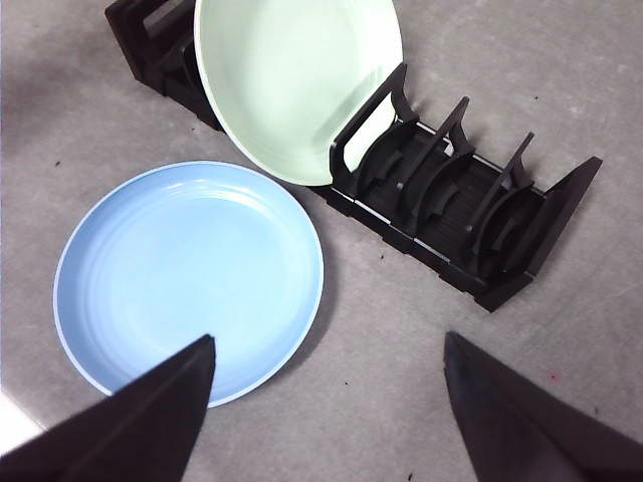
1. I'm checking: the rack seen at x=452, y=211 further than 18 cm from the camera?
Yep.
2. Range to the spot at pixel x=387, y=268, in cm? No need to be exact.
38 cm from the camera.
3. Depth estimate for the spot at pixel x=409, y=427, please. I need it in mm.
Depth: 329 mm.
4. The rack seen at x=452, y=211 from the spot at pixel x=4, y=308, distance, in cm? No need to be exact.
Around 37 cm.
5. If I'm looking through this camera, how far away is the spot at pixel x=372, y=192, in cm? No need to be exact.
About 39 cm.
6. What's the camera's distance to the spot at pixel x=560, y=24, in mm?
About 502 mm.
